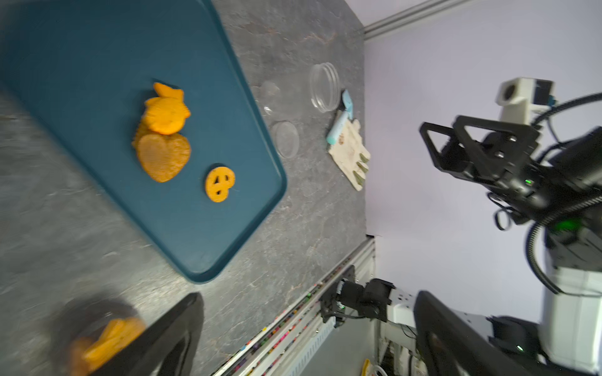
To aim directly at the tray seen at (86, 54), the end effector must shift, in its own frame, up.
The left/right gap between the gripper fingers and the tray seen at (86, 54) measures 8 inches to the left.
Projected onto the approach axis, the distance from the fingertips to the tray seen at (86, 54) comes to 6 inches.
